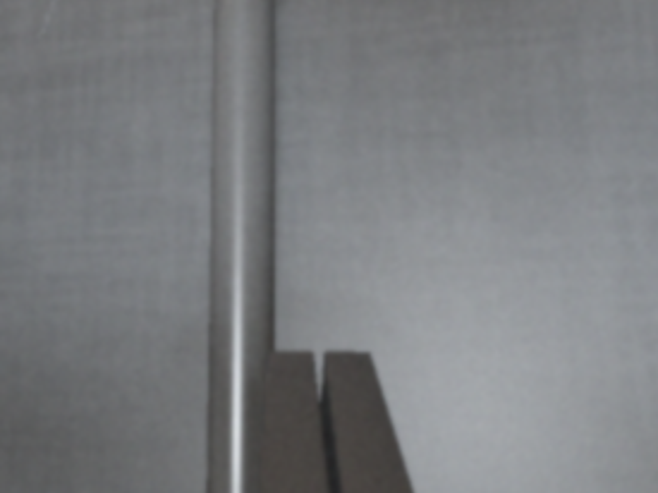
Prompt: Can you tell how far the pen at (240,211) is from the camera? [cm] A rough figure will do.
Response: 12 centimeters

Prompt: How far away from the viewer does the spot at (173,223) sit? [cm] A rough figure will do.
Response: 13 centimeters

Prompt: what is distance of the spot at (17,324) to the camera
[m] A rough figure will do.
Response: 0.13 meters

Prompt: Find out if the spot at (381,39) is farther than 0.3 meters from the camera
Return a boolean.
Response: false

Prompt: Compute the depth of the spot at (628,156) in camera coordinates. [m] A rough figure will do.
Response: 0.12 meters

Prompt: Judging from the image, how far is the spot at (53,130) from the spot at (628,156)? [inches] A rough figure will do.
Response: 3 inches

